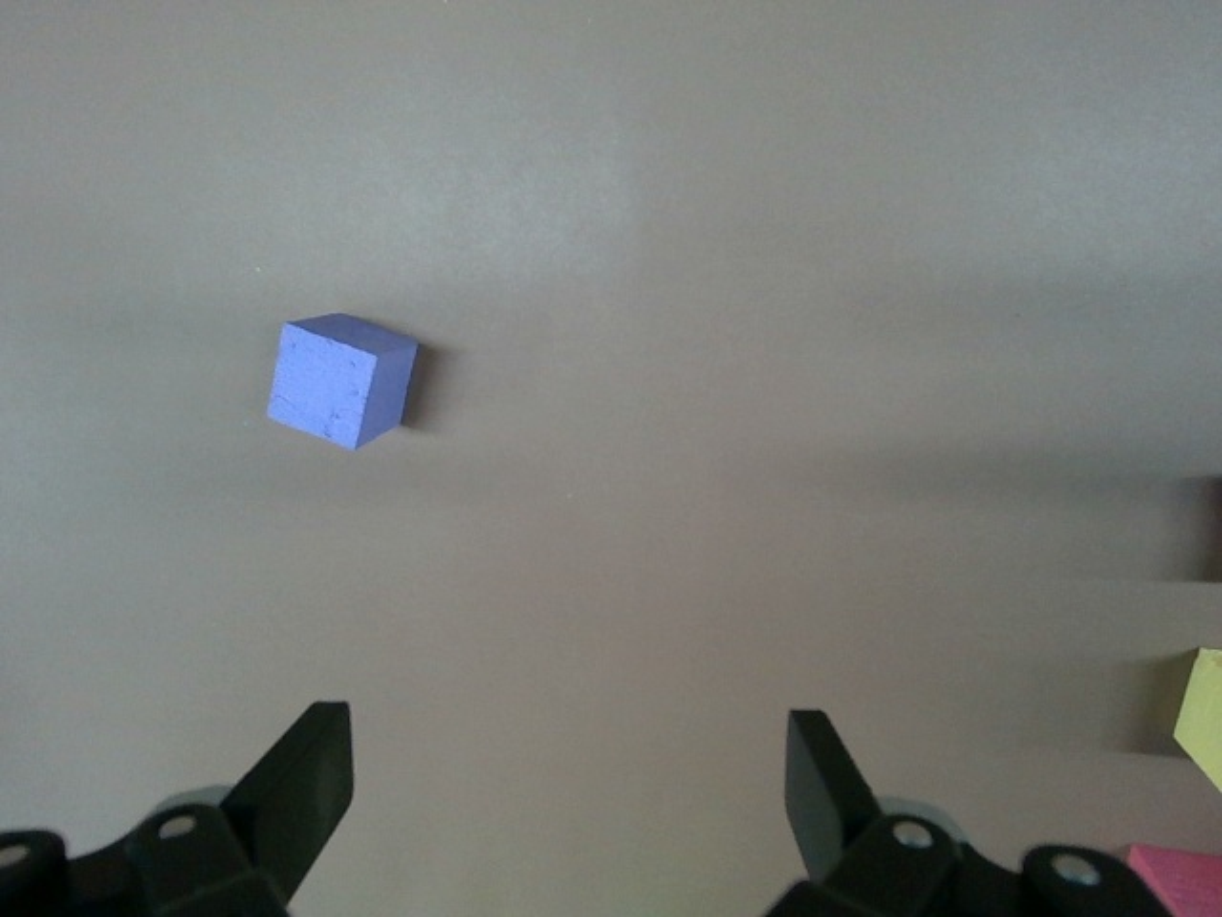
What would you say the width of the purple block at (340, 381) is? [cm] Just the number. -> 7.7
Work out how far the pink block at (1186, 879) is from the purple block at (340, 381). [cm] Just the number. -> 60.6
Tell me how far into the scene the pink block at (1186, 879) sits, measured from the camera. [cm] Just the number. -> 46.5
